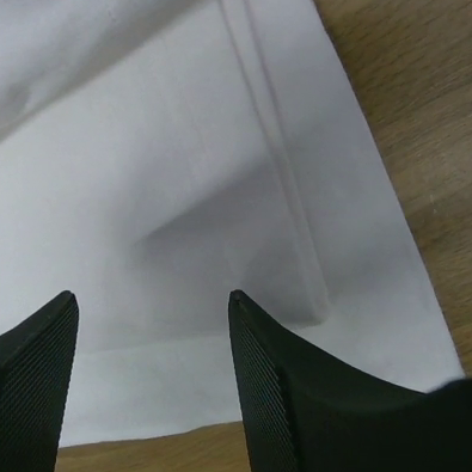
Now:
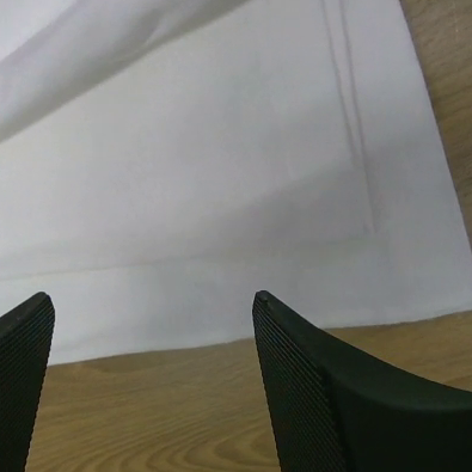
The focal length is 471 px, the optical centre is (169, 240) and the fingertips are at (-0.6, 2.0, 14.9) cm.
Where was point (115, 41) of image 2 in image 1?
out of view
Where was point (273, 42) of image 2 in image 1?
[180, 94]
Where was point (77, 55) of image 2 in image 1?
out of view
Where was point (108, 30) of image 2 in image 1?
out of view
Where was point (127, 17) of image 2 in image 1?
out of view
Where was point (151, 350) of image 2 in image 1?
[104, 441]
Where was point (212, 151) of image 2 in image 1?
[130, 225]
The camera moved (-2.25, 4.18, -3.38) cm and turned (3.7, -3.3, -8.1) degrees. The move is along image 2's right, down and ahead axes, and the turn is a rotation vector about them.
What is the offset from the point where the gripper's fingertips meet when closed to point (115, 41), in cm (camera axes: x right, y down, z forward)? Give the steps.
Same point in image 1: out of view, so can't triangulate
Estimated depth: about 17.4 cm
Right of the camera = (x - centre x) * depth / focal length = (115 - 169) * 17.4 / 471 = -2.0 cm
Down from the camera = (y - centre y) * depth / focal length = (41 - 240) * 17.4 / 471 = -7.4 cm
From the fingertips = (right, down, depth) - fingertips = (-2.0, -7.4, 17.4) - (-0.6, 2.0, 14.9) = (-1.4, -9.4, 2.5) cm
Between the fingers? no
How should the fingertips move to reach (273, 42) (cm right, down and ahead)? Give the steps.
Same point in image 1: (180, 94)
Lens distortion: small
With the camera's turn undone = (180, 94) rotated by (-3.7, 3.3, 8.1) degrees = (225, 131)
Parallax in y = 131 - 42 = 89 px
Pixels from centre = 131 - 240 = -109 px
Depth = (focal length * move down - pixels from centre * move ahead) / parallax = (471 * 4.18 - (-109) * (-3.38)) / 89 = (1968.78 - 368.42) / 89 = 1600.36 / 89 = 18.0 cm
Right of the camera = (x - centre x) * depth / focal length = (273 - 169) * 18.0 / 471 = 4.0 cm
Down from the camera = (y - centre y) * depth / focal length = (42 - 240) * 18.0 / 471 = -7.6 cm
From the fingertips = (right, down, depth) - fingertips = (4.0, -7.6, 18.0) - (-0.6, 2.0, 14.9) = (4.6, -9.6, 3.1) cm
Between the fingers? no
